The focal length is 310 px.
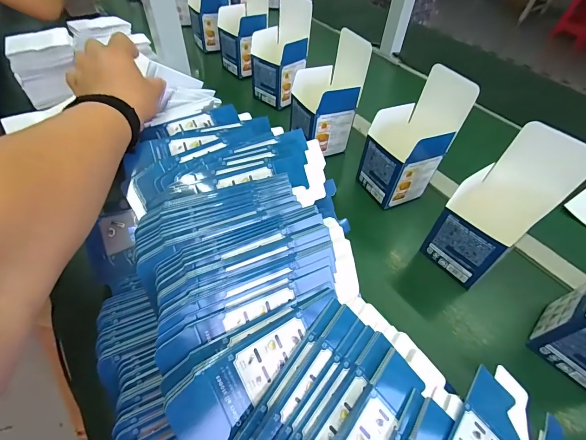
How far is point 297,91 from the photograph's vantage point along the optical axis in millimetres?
548

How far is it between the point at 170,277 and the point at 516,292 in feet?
1.469

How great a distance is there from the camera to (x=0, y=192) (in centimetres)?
19.2

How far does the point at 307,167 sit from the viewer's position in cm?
40.4

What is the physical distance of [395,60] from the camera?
2.710 feet

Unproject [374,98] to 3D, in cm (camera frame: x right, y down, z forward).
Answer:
(23.0, -34.4, 88.9)

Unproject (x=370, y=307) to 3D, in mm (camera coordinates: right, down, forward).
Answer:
(74, 84, 294)

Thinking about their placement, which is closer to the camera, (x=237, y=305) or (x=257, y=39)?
(x=237, y=305)

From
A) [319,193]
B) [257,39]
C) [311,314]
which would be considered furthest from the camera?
[257,39]

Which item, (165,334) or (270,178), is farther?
(270,178)

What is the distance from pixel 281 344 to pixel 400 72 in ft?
2.661

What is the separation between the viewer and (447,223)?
389mm

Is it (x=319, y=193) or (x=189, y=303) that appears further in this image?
(x=319, y=193)

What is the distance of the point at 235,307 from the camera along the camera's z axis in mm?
256

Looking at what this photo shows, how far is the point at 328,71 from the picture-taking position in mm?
547

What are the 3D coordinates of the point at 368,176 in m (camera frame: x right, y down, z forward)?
(0.122, -0.070, 0.502)

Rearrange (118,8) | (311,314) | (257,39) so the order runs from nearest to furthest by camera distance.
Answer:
(311,314) < (257,39) < (118,8)

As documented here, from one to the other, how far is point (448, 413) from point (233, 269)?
215 mm

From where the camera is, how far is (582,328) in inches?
11.87

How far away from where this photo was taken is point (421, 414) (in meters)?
0.243

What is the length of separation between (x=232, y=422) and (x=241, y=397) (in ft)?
0.057

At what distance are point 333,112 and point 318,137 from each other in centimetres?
4.5

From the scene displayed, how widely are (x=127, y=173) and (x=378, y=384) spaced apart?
1.183 feet
